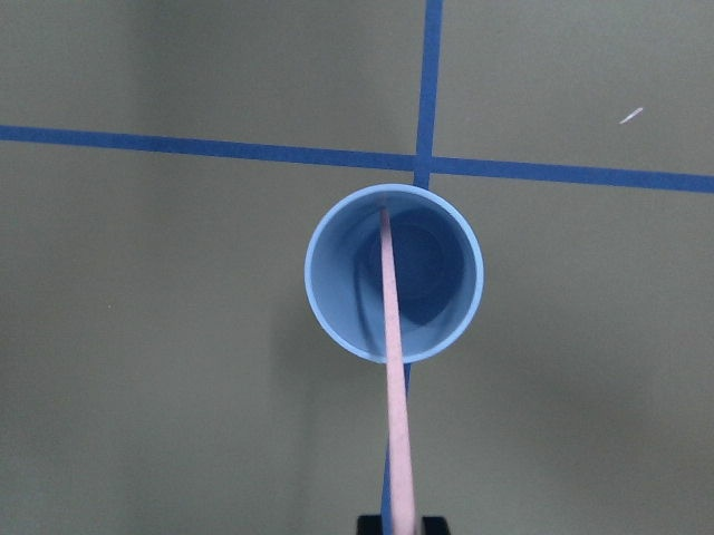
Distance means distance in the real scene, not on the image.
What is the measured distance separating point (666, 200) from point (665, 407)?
13.1 cm

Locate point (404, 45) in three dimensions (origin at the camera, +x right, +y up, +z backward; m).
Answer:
(0.028, 0.135, -0.315)

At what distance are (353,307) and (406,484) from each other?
0.134 m

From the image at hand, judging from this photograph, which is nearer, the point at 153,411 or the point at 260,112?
the point at 260,112

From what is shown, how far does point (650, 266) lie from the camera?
1.036 ft

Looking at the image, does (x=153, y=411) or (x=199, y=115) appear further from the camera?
(x=153, y=411)

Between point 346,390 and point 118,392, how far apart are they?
0.543 ft

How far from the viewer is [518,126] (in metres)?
0.314

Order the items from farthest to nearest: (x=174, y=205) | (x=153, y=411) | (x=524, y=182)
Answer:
1. (x=153, y=411)
2. (x=174, y=205)
3. (x=524, y=182)

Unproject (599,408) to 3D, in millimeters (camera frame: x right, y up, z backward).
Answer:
(155, -92, -332)

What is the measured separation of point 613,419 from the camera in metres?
0.332

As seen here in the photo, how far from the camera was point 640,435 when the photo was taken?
33.1cm

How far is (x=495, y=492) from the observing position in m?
0.348

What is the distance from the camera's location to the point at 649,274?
31.6 cm

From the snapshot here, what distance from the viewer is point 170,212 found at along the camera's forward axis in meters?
0.348

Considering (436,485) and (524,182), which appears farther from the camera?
(436,485)

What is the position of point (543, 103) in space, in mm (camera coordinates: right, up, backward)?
(112, 98, -310)

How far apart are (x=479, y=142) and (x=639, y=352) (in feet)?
0.546

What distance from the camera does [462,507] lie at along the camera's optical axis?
352 mm

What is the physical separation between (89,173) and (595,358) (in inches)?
13.99

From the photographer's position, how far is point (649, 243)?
0.314m

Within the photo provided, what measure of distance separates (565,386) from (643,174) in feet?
0.459

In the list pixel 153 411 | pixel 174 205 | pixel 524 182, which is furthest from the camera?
pixel 153 411
